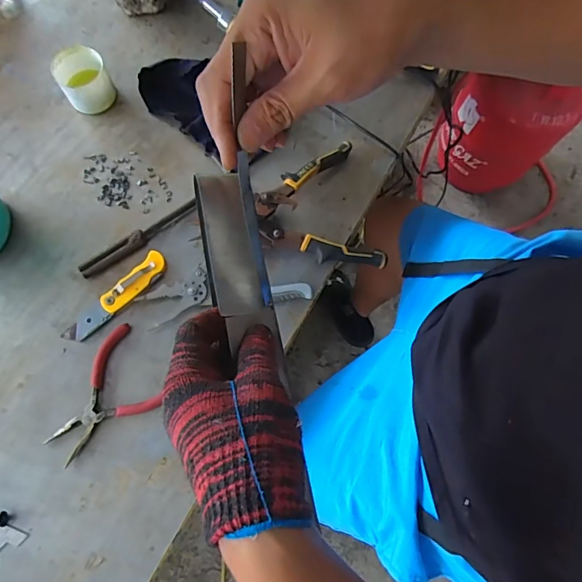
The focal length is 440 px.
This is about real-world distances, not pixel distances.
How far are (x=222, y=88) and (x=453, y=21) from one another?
0.474 feet

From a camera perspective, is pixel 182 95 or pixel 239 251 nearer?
pixel 239 251

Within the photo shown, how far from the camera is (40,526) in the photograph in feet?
1.51

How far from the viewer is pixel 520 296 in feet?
1.35

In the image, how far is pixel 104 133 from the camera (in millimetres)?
599

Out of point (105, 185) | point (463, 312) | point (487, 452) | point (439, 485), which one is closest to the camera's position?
point (487, 452)

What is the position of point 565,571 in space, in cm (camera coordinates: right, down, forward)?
(16.0, 16.4, 25.7)

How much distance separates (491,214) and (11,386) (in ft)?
4.59

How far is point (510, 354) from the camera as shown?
373 mm

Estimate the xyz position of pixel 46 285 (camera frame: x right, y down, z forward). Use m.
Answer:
(-0.298, -0.007, 0.537)

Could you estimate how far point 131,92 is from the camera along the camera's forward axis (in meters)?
0.62

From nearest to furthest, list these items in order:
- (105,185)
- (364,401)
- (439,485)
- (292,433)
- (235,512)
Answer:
(235,512)
(292,433)
(439,485)
(364,401)
(105,185)

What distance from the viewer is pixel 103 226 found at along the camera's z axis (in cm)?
56.3

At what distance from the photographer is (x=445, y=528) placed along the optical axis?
1.331 ft

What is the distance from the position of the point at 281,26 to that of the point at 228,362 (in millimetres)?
203

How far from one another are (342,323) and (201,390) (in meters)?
0.97

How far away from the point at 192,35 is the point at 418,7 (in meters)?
0.51

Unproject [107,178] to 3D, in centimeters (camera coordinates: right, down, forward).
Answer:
(-24.1, -14.8, 57.9)

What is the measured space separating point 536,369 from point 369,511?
9.02 inches

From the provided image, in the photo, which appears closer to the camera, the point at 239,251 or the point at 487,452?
the point at 239,251

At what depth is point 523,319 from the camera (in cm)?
37.7

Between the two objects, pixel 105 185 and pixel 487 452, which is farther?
pixel 105 185

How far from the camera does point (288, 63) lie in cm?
25.3
